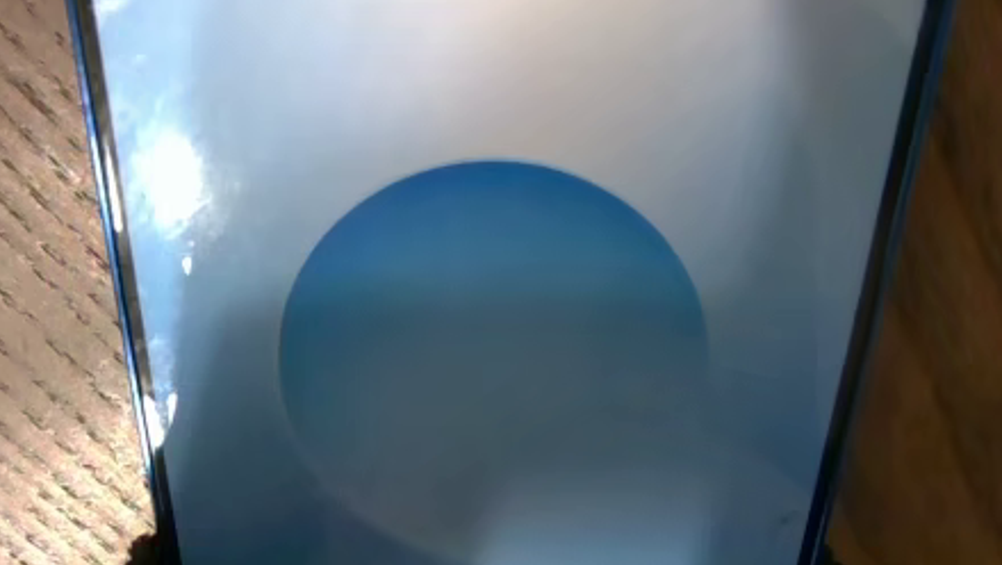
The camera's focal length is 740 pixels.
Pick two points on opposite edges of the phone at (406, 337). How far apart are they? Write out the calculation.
Actual size ~ 7.7 cm
Edge pixels: (126, 337), (871, 337)
Size in the image = 871 - 126 = 745 px
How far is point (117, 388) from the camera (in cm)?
8.4
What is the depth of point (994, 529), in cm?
9.2
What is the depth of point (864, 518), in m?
0.092
